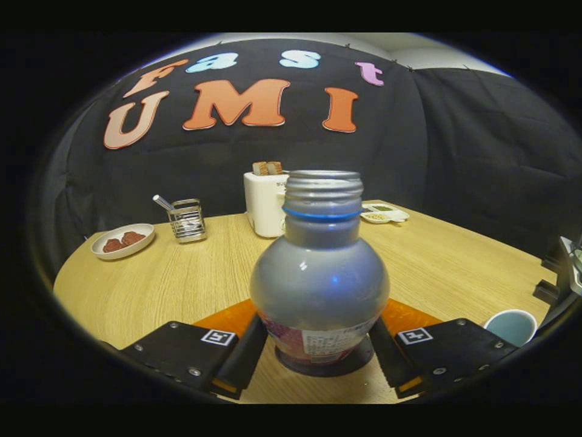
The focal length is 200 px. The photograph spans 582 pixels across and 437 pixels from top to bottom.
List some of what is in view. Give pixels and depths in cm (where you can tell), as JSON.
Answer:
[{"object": "small white dish", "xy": [384, 212]}, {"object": "silver bottle", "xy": [319, 279], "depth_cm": 7.7}, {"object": "wooden table", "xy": [173, 285], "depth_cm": 23.1}, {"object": "wire holder", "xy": [187, 220]}, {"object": "dark round coaster", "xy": [343, 366]}, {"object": "white toaster", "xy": [264, 203], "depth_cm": 36.0}]

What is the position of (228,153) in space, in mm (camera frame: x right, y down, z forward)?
(-179, -208, 515)

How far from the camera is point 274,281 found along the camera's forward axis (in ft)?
0.274

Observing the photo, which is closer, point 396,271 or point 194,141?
point 396,271

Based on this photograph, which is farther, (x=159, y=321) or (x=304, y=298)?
(x=159, y=321)

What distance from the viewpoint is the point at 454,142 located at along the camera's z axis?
1.822 ft

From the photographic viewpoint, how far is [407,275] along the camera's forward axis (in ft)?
0.767

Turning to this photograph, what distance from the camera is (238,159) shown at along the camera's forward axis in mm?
529

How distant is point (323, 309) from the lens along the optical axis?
74mm

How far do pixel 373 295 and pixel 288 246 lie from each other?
4.7 centimetres

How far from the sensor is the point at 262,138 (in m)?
0.521

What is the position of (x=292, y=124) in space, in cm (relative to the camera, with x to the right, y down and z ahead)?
(-0.2, -31.4, 52.2)

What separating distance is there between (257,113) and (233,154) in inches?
5.91

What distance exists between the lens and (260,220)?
371mm

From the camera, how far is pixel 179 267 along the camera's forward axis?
0.914ft

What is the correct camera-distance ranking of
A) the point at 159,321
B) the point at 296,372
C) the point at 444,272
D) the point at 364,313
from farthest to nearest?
1. the point at 444,272
2. the point at 159,321
3. the point at 296,372
4. the point at 364,313

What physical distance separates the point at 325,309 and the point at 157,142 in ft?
2.060

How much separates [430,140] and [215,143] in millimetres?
861
